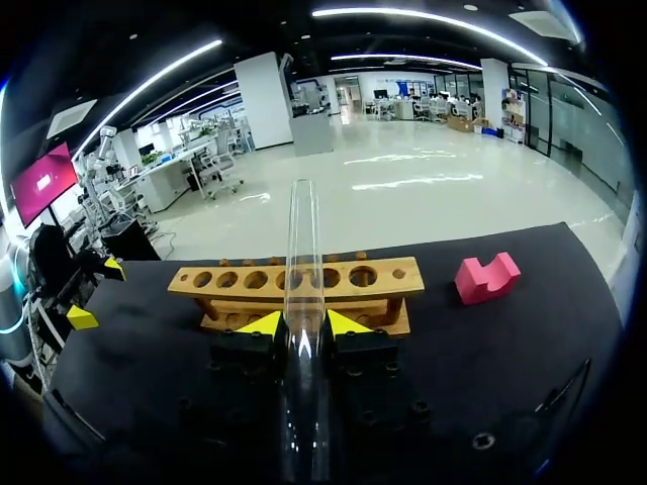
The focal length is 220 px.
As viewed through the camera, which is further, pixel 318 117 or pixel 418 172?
pixel 318 117

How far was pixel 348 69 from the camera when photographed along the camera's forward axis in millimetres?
5002

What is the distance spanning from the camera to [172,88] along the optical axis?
352.6 cm

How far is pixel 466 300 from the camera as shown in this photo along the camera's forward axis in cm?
18.8

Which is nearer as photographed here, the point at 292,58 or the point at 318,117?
the point at 318,117

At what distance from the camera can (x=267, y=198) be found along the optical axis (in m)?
2.486

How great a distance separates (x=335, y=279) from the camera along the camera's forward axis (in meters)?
0.168

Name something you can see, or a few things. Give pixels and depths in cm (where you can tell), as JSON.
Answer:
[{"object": "pink block", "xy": [484, 278], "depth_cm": 17.2}, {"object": "dark table", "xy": [525, 345]}, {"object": "test tube", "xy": [302, 243]}, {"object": "wooden rack", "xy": [233, 281], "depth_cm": 19.0}]

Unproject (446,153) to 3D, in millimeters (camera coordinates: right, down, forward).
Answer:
(2341, -1416, 2941)

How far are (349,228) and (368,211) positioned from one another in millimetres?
321

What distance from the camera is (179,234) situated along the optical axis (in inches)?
85.42

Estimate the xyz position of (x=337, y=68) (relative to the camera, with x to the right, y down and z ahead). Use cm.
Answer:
(81.2, -505.6, 497.2)

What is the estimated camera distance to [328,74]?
5088mm

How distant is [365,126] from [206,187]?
4069 mm

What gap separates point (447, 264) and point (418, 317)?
10.0 centimetres

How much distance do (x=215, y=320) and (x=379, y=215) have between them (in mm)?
1800

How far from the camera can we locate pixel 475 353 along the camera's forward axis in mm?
142

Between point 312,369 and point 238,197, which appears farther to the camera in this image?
point 238,197
